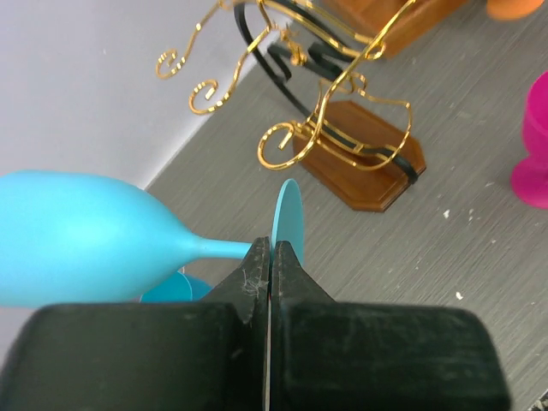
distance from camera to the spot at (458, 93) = 0.50 m
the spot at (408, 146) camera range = 0.49 m
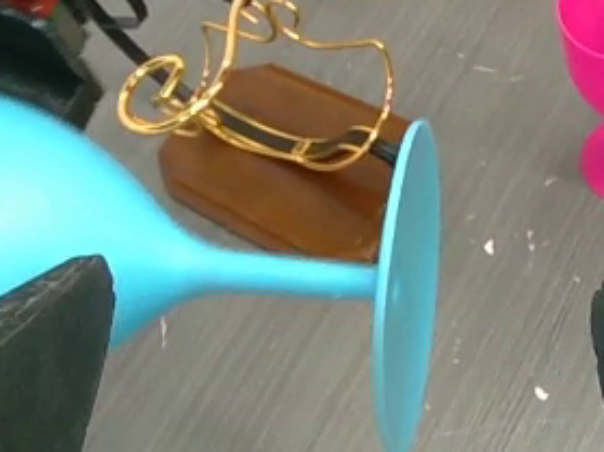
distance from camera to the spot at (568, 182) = 0.58 m
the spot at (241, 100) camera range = 0.68 m
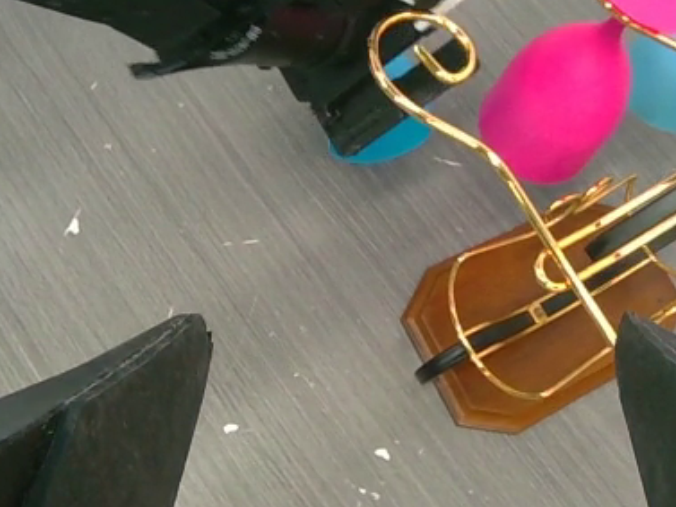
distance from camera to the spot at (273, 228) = 0.55 m
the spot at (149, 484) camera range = 0.12 m
